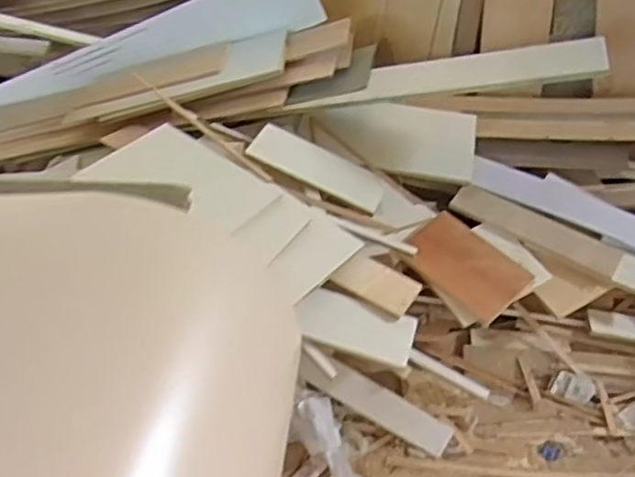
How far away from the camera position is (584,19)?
7.345ft

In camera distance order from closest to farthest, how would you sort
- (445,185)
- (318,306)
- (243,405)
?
(243,405) < (318,306) < (445,185)

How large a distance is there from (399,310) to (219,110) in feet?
2.676

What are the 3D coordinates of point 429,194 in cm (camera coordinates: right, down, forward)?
(30.6, -12.1, 176.2)

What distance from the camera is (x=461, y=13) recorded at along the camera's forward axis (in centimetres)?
207.1

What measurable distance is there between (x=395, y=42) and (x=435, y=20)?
0.146 metres

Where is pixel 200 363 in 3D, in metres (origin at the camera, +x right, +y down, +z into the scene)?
(-0.175, 0.187, 0.967)

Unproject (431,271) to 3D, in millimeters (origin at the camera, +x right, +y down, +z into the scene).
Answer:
(282, 80, 1593)

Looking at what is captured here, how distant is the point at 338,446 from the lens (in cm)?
142.0

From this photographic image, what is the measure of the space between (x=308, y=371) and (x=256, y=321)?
41.6 centimetres

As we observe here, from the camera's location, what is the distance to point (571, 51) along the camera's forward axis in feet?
5.424

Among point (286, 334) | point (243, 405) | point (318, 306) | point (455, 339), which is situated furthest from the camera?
point (455, 339)

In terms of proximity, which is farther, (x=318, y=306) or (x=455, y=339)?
(x=455, y=339)

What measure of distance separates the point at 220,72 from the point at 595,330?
1.255 metres

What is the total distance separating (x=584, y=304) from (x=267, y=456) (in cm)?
95.9

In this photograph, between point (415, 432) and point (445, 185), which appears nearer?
point (415, 432)

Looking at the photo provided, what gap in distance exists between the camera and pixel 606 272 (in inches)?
62.64

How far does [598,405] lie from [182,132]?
48.69 inches

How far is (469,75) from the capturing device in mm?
1791

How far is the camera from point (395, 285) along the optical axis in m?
1.480

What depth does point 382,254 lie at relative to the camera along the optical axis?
1.602 metres

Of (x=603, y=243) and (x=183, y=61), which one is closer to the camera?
(x=603, y=243)

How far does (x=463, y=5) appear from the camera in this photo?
2062 mm
